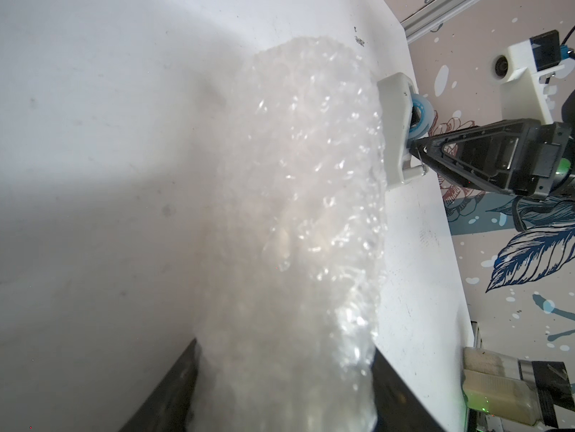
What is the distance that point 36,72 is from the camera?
0.072 m

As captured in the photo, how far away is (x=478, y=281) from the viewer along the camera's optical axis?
620 mm

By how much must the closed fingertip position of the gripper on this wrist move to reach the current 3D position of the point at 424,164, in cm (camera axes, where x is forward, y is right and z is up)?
(18.9, 16.1, 10.5)

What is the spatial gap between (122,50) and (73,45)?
0.016 meters

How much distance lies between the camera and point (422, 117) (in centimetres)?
27.3

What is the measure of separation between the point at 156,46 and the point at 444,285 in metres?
0.523

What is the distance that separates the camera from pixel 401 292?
29.2 centimetres

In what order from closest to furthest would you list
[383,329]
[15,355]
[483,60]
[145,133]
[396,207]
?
[15,355], [145,133], [383,329], [396,207], [483,60]

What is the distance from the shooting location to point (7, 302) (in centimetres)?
6.3

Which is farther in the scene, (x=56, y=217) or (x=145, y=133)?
(x=145, y=133)

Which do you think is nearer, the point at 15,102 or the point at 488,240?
the point at 15,102

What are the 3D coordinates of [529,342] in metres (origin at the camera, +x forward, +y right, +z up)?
(0.573, 0.546, -0.268)

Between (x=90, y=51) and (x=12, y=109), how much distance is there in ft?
0.107

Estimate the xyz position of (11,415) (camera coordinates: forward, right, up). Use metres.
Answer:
(0.063, -0.074, -0.050)

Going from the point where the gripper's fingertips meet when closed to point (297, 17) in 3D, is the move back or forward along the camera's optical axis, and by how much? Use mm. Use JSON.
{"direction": "forward", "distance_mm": 108}

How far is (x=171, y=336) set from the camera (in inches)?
3.72

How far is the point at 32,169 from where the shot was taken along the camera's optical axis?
0.068 metres

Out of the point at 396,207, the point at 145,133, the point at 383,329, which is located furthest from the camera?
the point at 396,207

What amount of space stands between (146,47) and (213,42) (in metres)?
0.041

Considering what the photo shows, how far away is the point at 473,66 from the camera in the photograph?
57.4cm

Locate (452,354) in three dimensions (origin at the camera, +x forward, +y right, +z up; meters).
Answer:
(0.416, 0.274, -0.215)

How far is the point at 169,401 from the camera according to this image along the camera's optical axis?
0.220 feet

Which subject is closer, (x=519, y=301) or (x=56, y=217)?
(x=56, y=217)

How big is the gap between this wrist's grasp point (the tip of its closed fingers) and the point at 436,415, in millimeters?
334

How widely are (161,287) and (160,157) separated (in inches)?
1.92

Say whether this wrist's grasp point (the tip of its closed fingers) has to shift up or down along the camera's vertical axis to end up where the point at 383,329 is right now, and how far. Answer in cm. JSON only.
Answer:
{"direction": "down", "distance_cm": 5.4}

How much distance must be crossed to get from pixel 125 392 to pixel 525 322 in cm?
78.9
